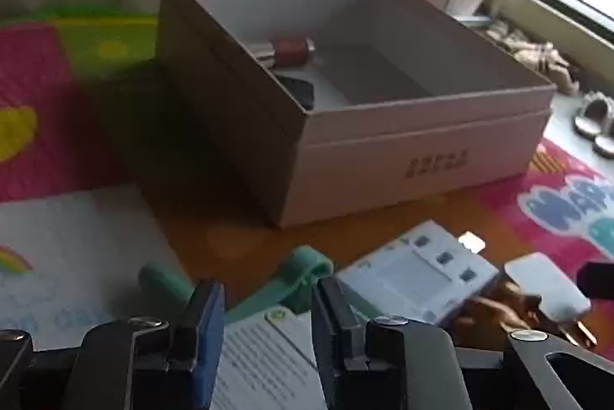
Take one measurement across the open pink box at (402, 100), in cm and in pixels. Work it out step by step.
Real size ≈ 23.9 cm
Edges: (180, 99), (552, 102)
Size in the image = √((552 − 180)² + (102 − 99)²) = 372 px
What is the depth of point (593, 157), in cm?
162.9
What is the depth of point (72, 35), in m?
0.458
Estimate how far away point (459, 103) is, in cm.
33.2
